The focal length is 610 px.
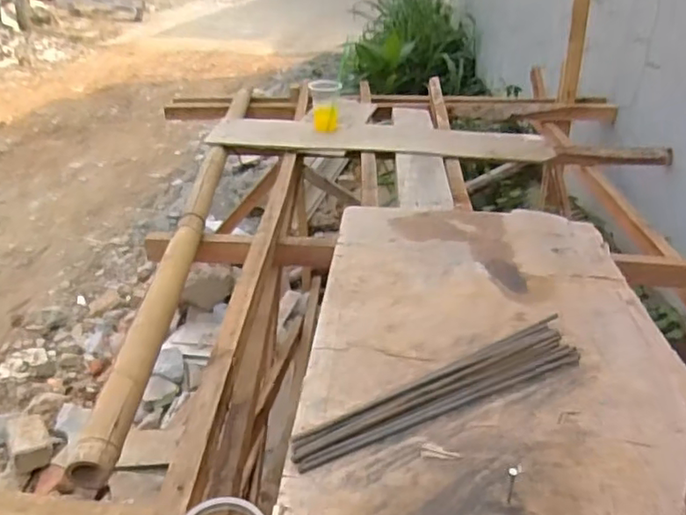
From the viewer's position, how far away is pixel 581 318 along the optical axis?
34.70 inches

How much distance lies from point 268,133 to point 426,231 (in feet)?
2.366

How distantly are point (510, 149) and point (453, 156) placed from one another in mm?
152

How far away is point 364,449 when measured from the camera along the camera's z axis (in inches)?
26.17

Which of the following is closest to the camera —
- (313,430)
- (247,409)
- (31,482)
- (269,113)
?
(313,430)

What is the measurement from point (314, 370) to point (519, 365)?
265 millimetres

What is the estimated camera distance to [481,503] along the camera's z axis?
607 millimetres

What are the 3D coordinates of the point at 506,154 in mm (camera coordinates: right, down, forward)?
(424, -268, 1574)

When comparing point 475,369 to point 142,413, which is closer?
point 475,369

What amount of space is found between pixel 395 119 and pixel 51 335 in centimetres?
173.1

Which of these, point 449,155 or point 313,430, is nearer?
point 313,430

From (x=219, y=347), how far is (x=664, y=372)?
23.42 inches

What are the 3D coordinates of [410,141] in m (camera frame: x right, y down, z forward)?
(0.188, -0.322, 1.689)

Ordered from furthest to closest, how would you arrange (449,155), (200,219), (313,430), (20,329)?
(20,329)
(449,155)
(200,219)
(313,430)

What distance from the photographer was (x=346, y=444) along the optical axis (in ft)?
2.195

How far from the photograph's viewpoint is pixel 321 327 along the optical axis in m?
0.872

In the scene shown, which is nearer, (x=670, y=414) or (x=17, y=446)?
(x=670, y=414)

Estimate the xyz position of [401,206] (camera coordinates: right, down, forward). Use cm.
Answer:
(12.4, -10.8, 127.6)

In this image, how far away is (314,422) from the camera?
0.703 m

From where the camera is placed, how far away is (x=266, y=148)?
164.8 centimetres

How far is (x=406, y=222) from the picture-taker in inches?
46.73

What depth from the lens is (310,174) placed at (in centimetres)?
251.0

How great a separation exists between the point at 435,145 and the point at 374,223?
561mm
